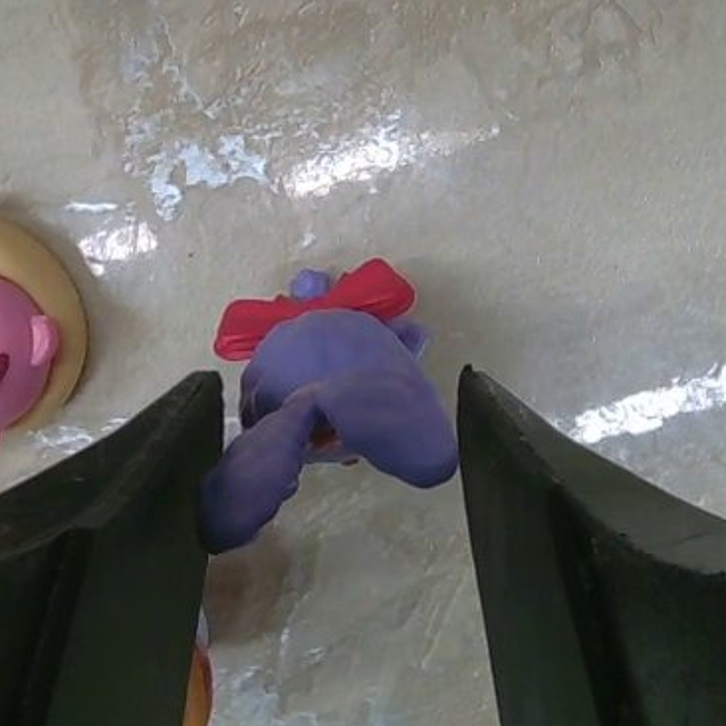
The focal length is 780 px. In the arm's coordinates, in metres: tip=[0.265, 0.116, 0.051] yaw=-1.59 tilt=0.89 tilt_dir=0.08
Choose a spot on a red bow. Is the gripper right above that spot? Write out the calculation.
Red bow: pixel (371, 288)
Spot straight below the gripper: (337, 389)
Offset right in the image ≈ 0.006 m
Offset up in the image ≈ 0.019 m
Image right, in the arm's axes = (cos(yaw), sin(yaw)) = (cos(-1.59), sin(-1.59)) = (-0.019, -1.000)
Image up, in the arm's axes = (-sin(yaw), cos(yaw)) = (1.000, -0.019)
Move = offset right × image right + offset up × image up = 0.006 × (-0.019, -1.000) + 0.019 × (1.000, -0.019) = (0.019, -0.006) m
New position = tip + move = (0.265, 0.116) + (0.019, -0.006) = (0.284, 0.110) m
Distance to move = √(0.019² + (-0.006)²) = 0.01992 m
Lined up (within 0.02 m)? 0.01992 < 0.02, so yes
